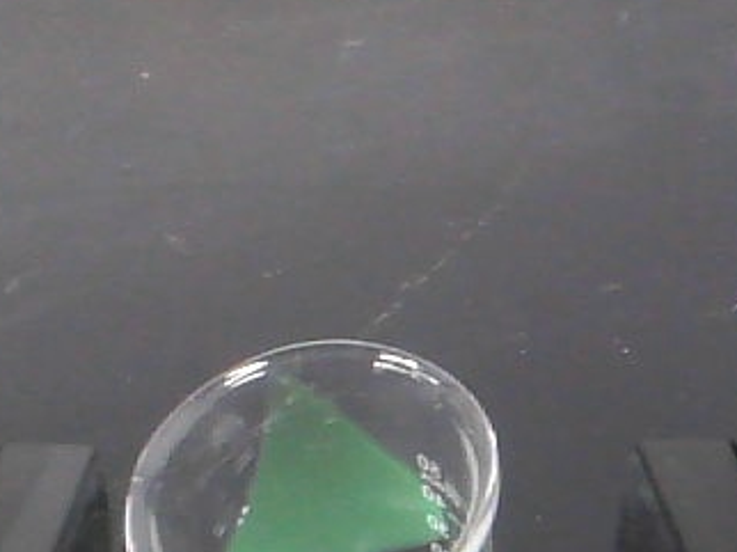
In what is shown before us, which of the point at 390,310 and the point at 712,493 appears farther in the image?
the point at 390,310

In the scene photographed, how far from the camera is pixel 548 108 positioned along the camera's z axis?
0.31 meters

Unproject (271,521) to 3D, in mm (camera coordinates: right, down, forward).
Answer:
(-15, 38, 177)

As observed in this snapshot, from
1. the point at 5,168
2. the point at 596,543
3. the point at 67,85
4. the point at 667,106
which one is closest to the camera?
the point at 596,543

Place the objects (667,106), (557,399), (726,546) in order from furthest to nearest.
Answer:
(667,106) > (557,399) > (726,546)

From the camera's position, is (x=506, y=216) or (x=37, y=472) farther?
(x=506, y=216)

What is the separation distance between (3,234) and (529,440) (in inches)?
6.26

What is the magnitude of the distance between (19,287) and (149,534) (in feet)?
0.50

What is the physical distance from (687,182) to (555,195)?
0.107ft

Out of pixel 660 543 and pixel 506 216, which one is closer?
pixel 660 543

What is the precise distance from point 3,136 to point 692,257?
207mm

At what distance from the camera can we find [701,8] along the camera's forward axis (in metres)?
0.34

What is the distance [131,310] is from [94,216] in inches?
1.72

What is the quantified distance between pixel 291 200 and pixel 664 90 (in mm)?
108

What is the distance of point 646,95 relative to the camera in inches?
12.29

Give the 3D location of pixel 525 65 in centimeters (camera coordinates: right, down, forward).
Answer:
(4.7, -6.3, 33.4)

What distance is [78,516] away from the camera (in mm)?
99

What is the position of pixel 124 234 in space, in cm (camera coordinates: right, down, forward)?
(-6.4, -1.1, 29.8)

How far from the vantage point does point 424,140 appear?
31.1 centimetres

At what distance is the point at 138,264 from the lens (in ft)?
0.94

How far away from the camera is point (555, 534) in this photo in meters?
0.21

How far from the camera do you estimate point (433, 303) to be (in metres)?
0.26

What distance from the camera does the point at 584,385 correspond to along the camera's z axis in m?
0.23
